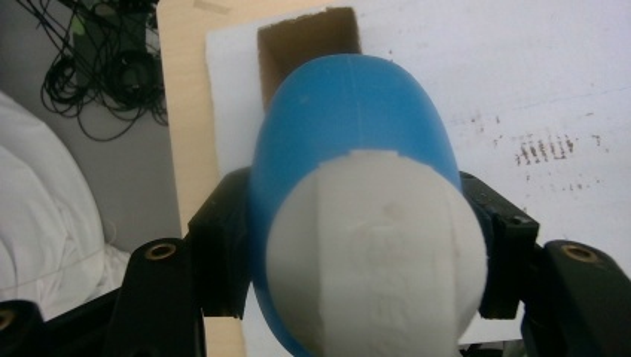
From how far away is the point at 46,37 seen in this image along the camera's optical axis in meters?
1.29

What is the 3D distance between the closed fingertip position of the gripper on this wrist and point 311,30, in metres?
0.27

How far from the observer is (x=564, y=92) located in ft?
1.38

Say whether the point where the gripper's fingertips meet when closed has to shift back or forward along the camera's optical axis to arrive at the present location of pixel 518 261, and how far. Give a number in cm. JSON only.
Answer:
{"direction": "back", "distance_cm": 4.2}

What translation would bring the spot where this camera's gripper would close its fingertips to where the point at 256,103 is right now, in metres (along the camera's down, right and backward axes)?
(-0.122, -0.099, -0.374)

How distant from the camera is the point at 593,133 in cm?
41.4

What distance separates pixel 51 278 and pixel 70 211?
244 millimetres

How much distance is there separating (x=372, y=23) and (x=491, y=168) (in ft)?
0.86

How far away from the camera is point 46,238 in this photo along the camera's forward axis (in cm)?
117.3

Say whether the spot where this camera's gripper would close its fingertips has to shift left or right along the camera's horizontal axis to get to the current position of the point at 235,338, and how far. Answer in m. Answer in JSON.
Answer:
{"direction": "left", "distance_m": 0.126}

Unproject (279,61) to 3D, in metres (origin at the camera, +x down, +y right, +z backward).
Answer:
(-0.134, -0.042, -0.368)

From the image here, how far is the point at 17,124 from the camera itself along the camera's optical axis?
4.009 ft

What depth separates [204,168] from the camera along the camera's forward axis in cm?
50.7

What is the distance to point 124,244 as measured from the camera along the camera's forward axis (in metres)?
1.22

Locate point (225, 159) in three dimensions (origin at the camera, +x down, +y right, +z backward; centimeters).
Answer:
(-2.9, -13.8, -49.3)

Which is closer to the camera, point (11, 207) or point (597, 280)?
point (597, 280)

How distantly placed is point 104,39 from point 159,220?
2.277 ft

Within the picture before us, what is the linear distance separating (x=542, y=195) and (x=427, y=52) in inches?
9.61

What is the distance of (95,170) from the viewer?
125.5 cm

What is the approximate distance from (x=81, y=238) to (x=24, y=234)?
0.617 feet

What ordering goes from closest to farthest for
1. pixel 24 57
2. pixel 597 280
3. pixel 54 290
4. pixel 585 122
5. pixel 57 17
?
pixel 597 280
pixel 585 122
pixel 54 290
pixel 57 17
pixel 24 57

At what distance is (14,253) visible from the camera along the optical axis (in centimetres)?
115.1

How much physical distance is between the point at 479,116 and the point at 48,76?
1563 mm

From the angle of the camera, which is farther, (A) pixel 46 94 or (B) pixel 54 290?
(A) pixel 46 94

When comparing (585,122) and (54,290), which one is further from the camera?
(54,290)

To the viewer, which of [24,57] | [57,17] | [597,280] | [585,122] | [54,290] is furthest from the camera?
[24,57]

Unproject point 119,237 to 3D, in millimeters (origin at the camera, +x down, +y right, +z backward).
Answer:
(222, -748, -1225)
